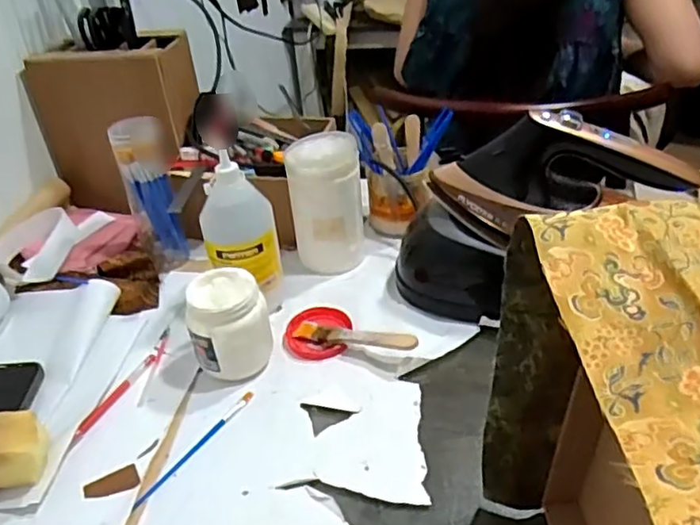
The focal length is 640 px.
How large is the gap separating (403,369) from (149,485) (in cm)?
25.1

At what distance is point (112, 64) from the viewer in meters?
0.762

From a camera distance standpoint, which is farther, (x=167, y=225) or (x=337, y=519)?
(x=167, y=225)

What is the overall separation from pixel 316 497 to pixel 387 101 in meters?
0.818

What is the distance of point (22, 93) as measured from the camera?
817mm

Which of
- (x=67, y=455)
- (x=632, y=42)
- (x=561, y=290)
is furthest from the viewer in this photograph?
(x=632, y=42)

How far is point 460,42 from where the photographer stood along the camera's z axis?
47.46 inches

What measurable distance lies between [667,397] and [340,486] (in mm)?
332

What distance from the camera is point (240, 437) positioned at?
570mm

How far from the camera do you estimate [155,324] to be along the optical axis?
2.302 feet

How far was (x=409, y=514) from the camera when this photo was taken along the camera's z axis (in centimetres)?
50.2

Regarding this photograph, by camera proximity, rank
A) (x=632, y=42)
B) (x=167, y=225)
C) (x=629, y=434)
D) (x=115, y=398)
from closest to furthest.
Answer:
(x=629, y=434)
(x=115, y=398)
(x=167, y=225)
(x=632, y=42)

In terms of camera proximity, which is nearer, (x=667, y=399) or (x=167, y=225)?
(x=667, y=399)

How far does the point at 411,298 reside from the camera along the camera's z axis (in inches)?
27.92

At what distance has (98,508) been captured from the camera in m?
0.526

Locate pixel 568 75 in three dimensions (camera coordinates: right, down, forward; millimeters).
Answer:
(383, -327, 1115)

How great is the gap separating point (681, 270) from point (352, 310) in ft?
1.439

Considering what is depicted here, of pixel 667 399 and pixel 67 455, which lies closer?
pixel 667 399

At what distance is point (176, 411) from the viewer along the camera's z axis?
602 millimetres

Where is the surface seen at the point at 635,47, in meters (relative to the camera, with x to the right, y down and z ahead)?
(0.517, -0.389, 1.154)

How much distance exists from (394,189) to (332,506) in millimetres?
402

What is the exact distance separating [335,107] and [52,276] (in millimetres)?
1142

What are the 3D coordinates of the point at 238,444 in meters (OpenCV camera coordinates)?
(-0.099, 0.161, 0.563)
